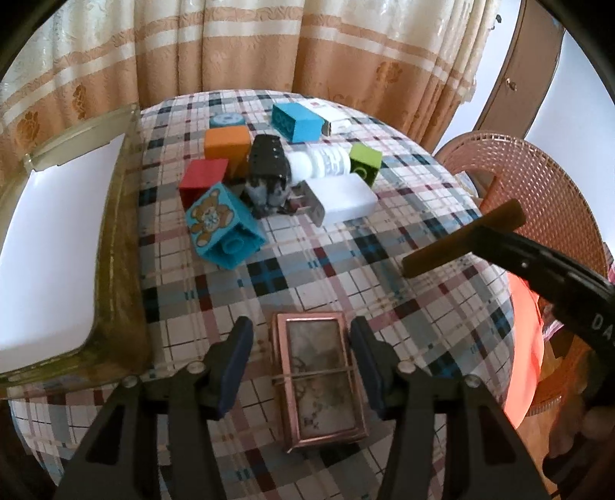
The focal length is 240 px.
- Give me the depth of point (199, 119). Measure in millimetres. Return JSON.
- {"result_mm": 262}
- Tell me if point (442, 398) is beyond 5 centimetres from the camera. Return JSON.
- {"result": true}
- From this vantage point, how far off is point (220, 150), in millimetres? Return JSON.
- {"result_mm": 167}
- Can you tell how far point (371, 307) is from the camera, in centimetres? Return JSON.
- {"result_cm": 14.6}
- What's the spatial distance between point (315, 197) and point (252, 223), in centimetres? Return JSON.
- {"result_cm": 5.5}
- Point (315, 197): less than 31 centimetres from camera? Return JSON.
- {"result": true}
